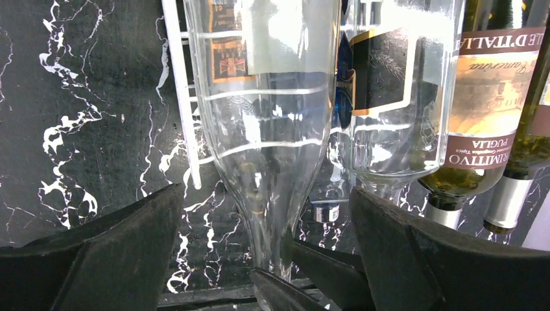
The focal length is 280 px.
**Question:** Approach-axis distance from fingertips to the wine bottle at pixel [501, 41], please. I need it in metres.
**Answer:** Approx. 0.097 m.

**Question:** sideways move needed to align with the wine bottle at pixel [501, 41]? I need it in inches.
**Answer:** It's 6.2 in right.

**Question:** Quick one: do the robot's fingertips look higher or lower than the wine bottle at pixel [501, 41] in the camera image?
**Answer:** In the camera image, the robot's fingertips appear lower than the wine bottle at pixel [501, 41].

